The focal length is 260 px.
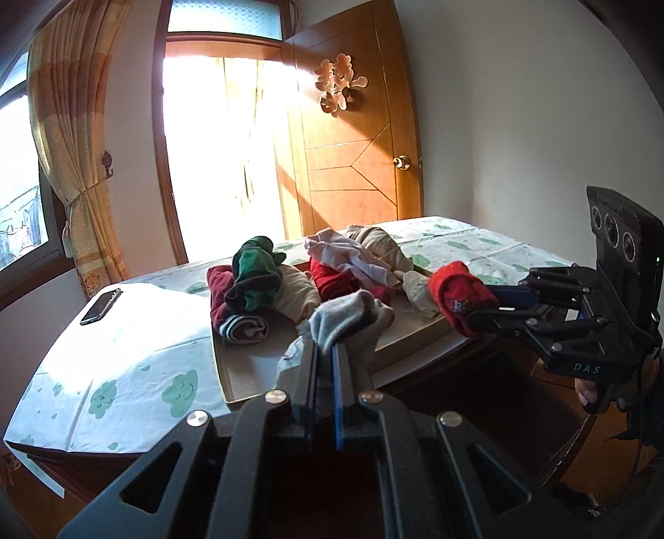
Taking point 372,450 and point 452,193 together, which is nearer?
point 372,450

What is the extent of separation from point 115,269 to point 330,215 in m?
1.077

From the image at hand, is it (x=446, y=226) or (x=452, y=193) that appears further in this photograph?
(x=452, y=193)

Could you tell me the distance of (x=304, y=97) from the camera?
1119 millimetres

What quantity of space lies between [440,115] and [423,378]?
108.2cm

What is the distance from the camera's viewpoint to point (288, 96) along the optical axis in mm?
1190

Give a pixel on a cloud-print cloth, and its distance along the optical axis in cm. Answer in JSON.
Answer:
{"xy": [124, 365], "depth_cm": 23.6}

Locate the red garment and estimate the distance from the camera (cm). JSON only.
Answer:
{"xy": [456, 299], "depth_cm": 17.2}

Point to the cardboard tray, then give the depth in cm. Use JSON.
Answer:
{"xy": [221, 373], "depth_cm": 20.4}

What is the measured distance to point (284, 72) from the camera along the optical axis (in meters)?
1.126

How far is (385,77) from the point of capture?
816mm

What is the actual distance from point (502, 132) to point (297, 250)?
35.50 inches

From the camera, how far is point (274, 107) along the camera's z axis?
1.311 meters

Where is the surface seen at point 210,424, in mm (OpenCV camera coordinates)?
(-35, 43, 63)

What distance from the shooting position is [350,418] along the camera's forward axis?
70 millimetres

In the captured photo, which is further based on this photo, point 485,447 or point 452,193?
point 452,193

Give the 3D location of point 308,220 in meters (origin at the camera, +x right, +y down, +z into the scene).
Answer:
(-0.092, -0.371, 1.457)

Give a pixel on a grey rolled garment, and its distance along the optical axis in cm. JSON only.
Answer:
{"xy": [348, 319], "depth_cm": 11.5}

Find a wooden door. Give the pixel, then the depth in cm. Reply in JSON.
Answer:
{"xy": [353, 157], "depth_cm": 110.8}

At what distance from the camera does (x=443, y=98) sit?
0.766 m

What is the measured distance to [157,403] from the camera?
0.618 ft

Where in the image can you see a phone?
[100, 306]

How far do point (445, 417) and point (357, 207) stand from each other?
1215 millimetres
